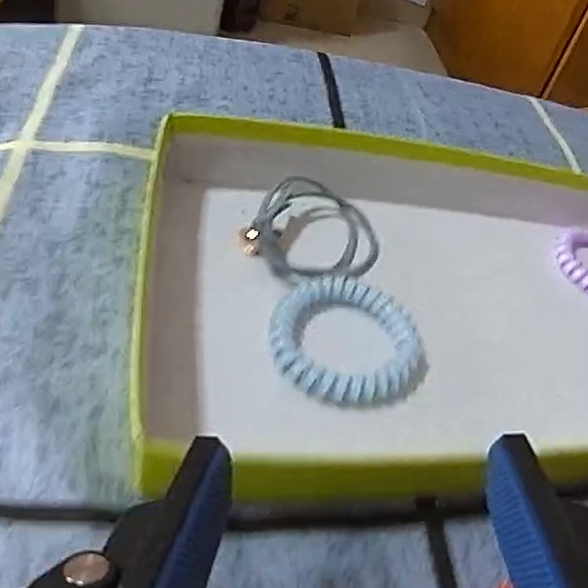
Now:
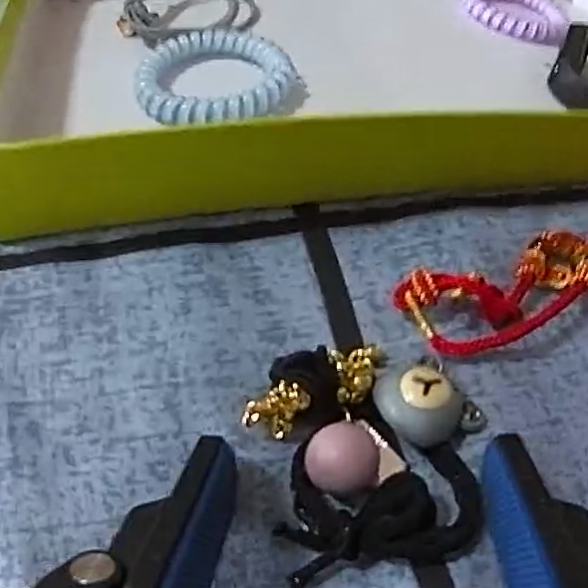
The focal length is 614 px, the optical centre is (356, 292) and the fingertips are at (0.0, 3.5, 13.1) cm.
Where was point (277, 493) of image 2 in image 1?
out of view
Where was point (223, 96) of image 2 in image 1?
[360, 373]
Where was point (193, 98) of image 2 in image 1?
[332, 372]
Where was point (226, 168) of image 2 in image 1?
[365, 470]
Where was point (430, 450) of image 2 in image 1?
out of view
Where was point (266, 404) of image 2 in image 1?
out of view
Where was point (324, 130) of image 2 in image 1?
[452, 453]
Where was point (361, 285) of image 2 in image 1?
[467, 582]
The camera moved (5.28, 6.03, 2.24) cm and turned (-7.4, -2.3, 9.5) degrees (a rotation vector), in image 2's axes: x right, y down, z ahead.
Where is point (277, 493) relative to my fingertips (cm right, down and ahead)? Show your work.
Same point in image 1: out of view, so can't triangulate
Depth ≈ 12.2 cm
Right of the camera ≈ -1.6 cm
Down from the camera ≈ 4.2 cm
From the fingertips = (right, down, depth) - fingertips = (-1.6, 4.2, 12.2) - (0.0, 3.5, 13.1) = (-1.6, 0.7, -0.9) cm
Between the fingers? yes
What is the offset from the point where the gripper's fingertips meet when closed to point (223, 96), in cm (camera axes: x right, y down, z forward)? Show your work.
Same point in image 1: (360, 373)
Lens distortion: noticeable, but triangulation still works here
With the camera's turn undone = (360, 373) rotated by (7.4, 2.3, -9.5) degrees = (391, 290)
Disparity in y = 290 - 96 = 194 px
Pixels from centre = 290 - 292 = -2 px
Depth = (focal length * move down - pixels from centre * move ahead) / disparity = (614 * 6.03 - (-2) * 2.24) / 194 = (3702.42 - (-4.48)) / 194 = 3706.9 / 194 = 19.1 cm
Right of the camera ≈ -4.3 cm
Down from the camera ≈ -6.4 cm
From the fingertips = (right, down, depth) - fingertips = (-4.3, -6.4, 19.1) - (0.0, 3.5, 13.1) = (-4.3, -9.9, 6.0) cm
Between the fingers? no
